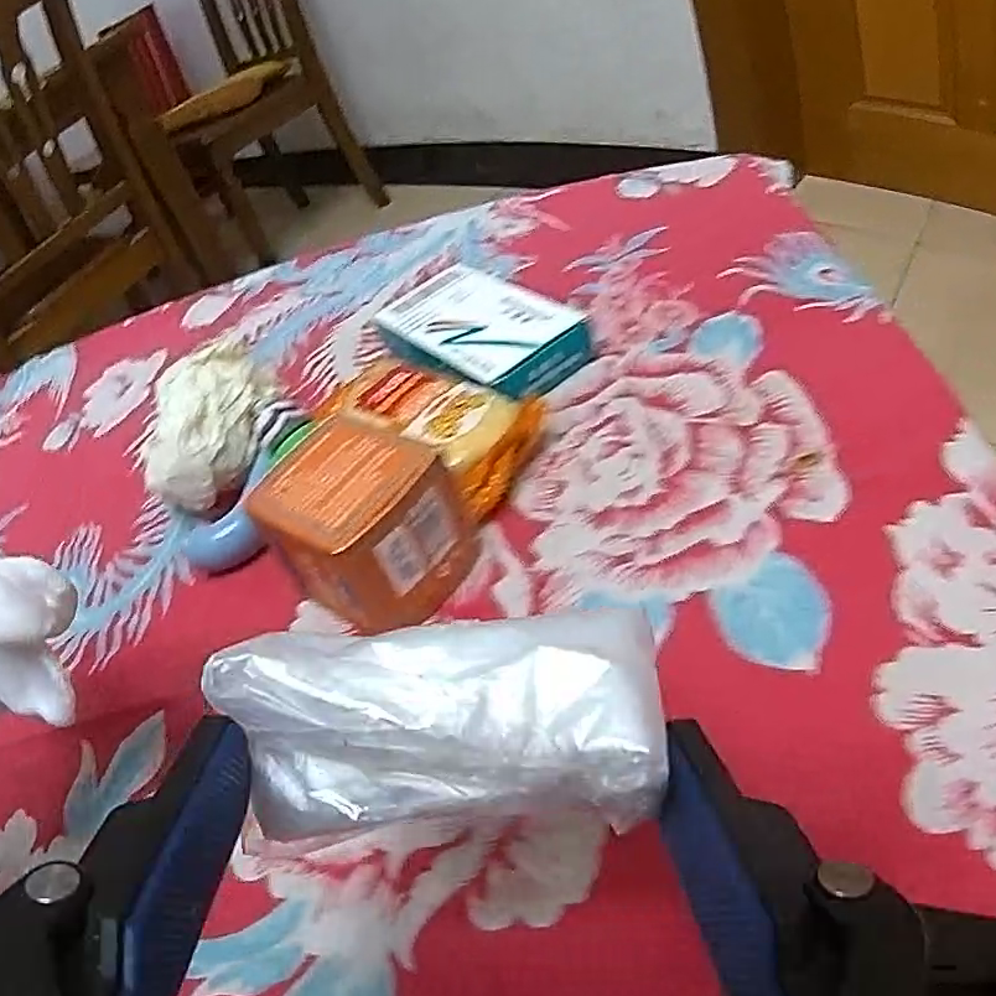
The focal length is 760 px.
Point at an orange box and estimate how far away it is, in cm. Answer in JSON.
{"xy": [361, 511], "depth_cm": 20.5}
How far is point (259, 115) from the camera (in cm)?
150.4
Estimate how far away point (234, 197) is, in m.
1.56
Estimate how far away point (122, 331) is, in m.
0.46
